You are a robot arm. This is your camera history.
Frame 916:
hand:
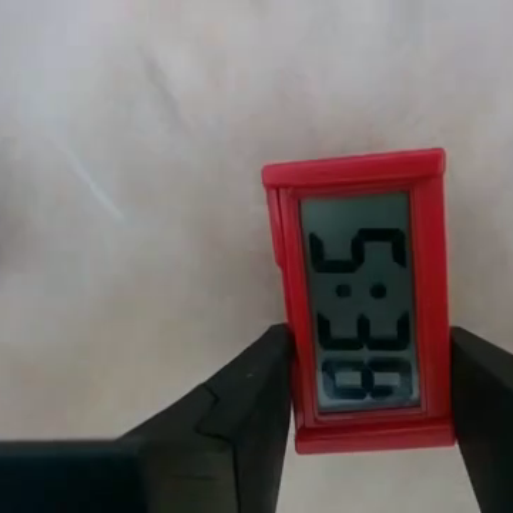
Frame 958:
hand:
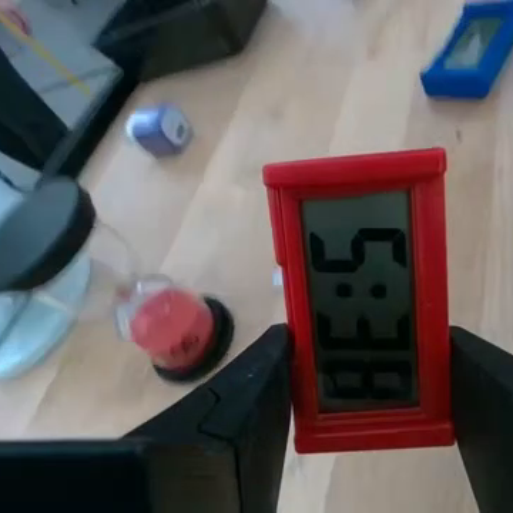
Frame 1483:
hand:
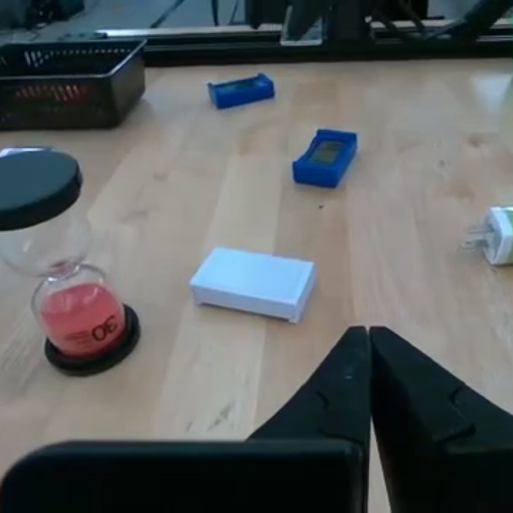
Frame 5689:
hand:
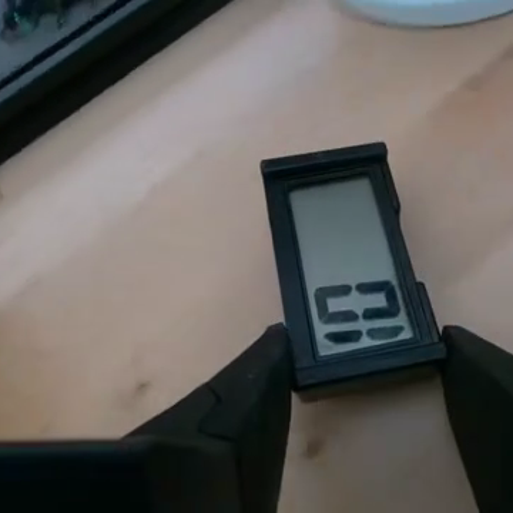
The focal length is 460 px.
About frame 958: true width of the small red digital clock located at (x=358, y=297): 3 centimeters.
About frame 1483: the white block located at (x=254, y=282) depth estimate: 25 centimeters.
